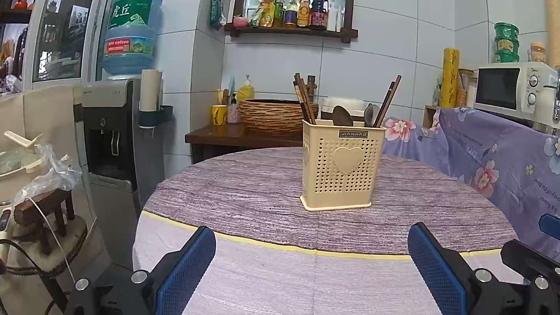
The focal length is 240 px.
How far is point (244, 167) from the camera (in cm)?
61.4
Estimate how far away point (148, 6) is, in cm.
68.8
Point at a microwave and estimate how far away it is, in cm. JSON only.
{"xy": [507, 88], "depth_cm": 76.3}
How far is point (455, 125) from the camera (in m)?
1.064
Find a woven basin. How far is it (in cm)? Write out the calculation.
Pixel: (275, 116)
Edges: (269, 132), (271, 99)
Size in pixels = √((271 - 269)² + (132 - 99)²) = 33 px
Real size ≈ 13.8 cm
Distance from the camera = focal length × real size / size in pixels = 240 × 13.8 / 33 = 100.4 cm
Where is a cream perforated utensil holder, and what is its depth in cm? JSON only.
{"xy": [340, 157], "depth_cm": 40.5}
